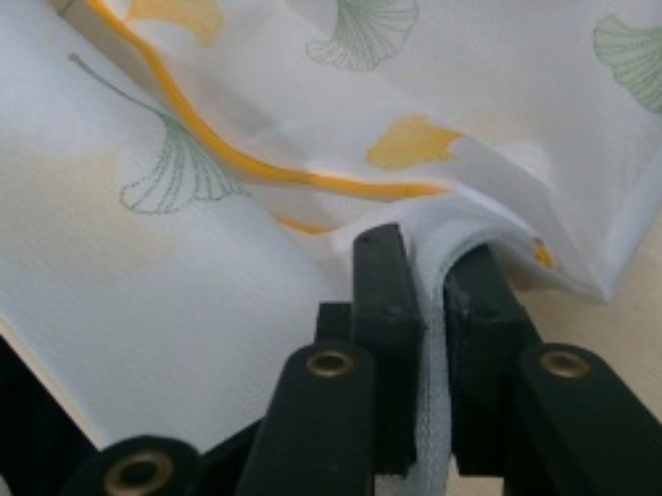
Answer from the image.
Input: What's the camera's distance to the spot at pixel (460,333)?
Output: 3.2 in
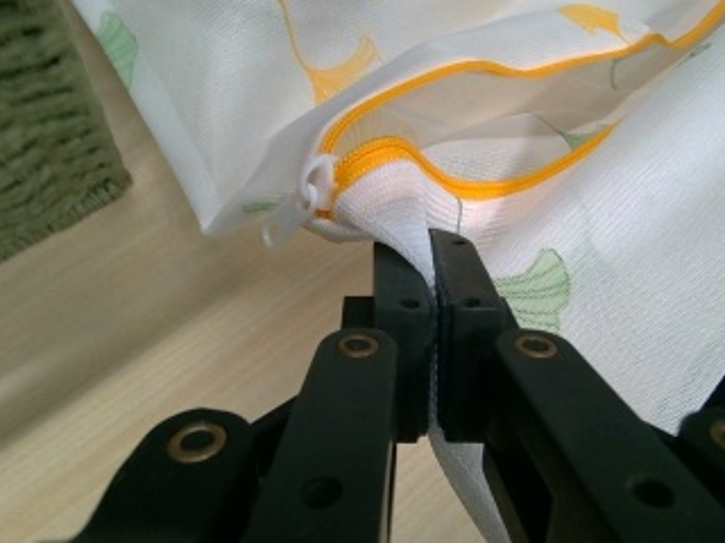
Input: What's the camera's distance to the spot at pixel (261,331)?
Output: 7.3 in
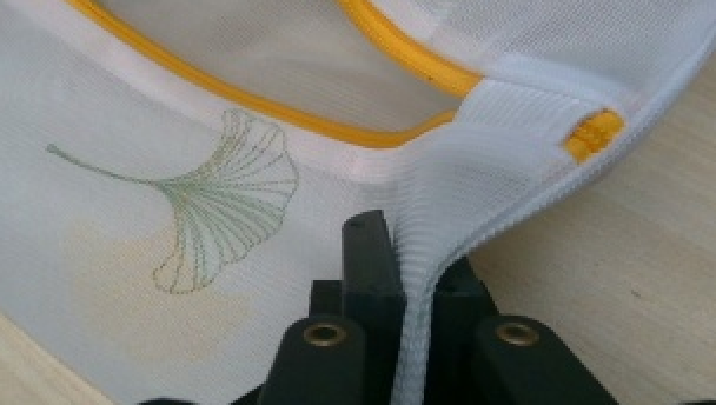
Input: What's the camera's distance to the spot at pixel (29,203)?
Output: 5.4 in
